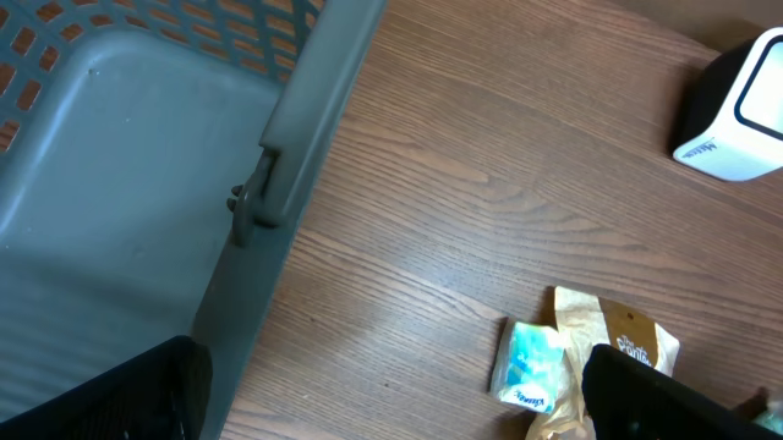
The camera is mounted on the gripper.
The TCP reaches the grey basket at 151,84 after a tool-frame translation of two hundred fourteen millimetres to the left, twenty-seven millimetres up and two hundred ninety-five millimetres forward.
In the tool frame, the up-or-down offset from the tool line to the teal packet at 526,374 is two hundred three millimetres down.
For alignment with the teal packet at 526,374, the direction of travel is right.
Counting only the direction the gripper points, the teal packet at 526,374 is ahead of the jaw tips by one hundred eighty-four millimetres.
